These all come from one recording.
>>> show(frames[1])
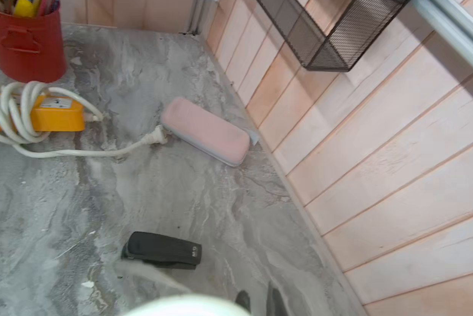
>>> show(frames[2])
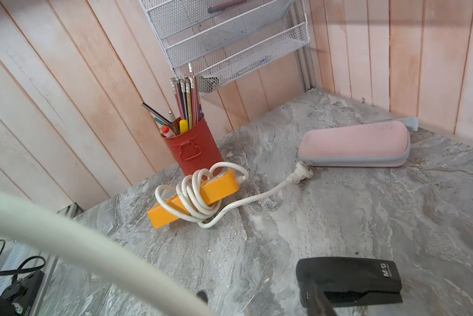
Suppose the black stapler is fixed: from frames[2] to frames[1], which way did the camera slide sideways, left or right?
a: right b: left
a
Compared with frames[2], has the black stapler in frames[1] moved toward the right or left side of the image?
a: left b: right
a
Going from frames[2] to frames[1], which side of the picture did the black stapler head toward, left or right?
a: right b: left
b
